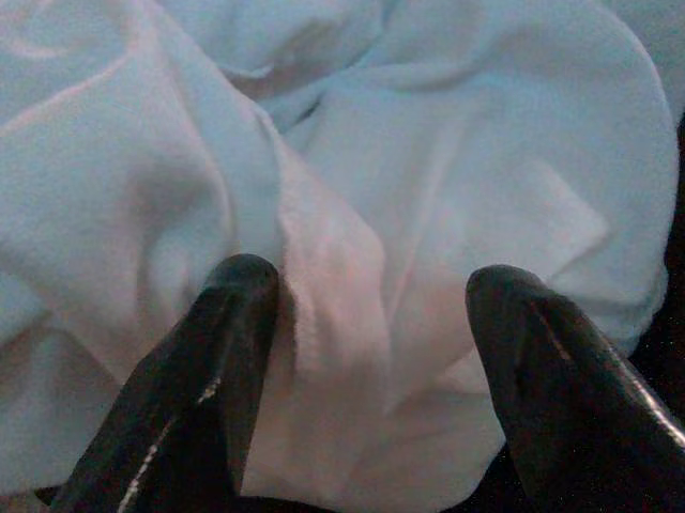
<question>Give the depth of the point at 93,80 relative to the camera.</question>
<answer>Roughly 7.9 centimetres.</answer>
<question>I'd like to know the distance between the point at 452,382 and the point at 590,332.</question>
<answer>Roughly 5.3 centimetres.</answer>
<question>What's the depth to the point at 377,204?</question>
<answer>Roughly 11.9 centimetres.</answer>
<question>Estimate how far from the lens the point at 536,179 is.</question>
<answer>Roughly 12.8 centimetres.</answer>
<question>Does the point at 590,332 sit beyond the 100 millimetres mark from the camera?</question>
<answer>No.</answer>
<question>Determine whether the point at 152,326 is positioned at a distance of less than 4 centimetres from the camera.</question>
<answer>No.</answer>
